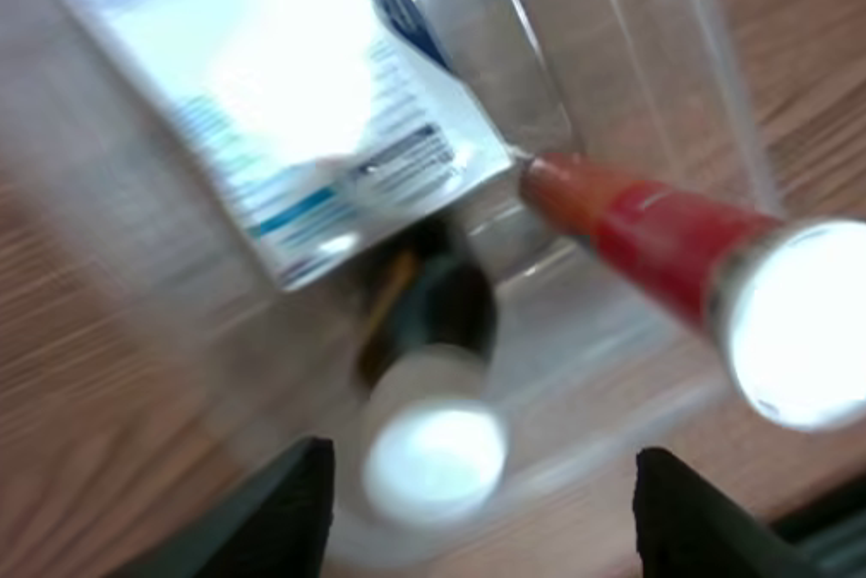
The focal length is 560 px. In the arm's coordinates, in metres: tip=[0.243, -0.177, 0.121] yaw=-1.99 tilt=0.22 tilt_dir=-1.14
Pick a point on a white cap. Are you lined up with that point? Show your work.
White cap: at (433, 424)
Spot straight below the gripper: (465, 420)
Gap right in the image ≈ -0.007 m
Gap up in the image ≈ 0.000 m
Image right, in the arm's axes = (cos(yaw), sin(yaw)) = (cos(-1.99), sin(-1.99)) = (-0.407, -0.913)
Image up, in the arm's axes = (-sin(yaw), cos(yaw)) = (0.913, -0.407)
Move = gap right · image right + gap up · image up = -0.007 · (-0.407, -0.913) + 0.000 · (0.913, -0.407) = (0.003, 0.006) m
Goal = tip + move = (0.243, -0.177) + (0.003, 0.006) = (0.246, -0.171) m
Distance to move = √(0.003² + 0.006²) = 0.007 m
Lined up (within 0.02 m)? 0.007 < 0.02, so yes
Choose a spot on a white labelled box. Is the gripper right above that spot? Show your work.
White labelled box: at (300, 105)
Spot straight below the gripper: (465, 420)
Gap right in the image ≈ -0.039 m
Gap up in the image ≈ 0.059 m
Image right, in the arm's axes = (cos(yaw), sin(yaw)) = (cos(-1.99), sin(-1.99)) = (-0.407, -0.913)
Image up, in the arm's axes = (-sin(yaw), cos(yaw)) = (0.913, -0.407)
Move = gap right · image right + gap up · image up = -0.039 · (-0.407, -0.913) + 0.059 · (0.913, -0.407) = (0.070, 0.012) m
Goal = tip + move = (0.243, -0.177) + (0.070, 0.012) = (0.313, -0.165) m
Distance to move = √(0.070² + 0.012²) = 0.071 m
Lined up (within 0.02 m)? 0.071 ≥ 0.02, so no
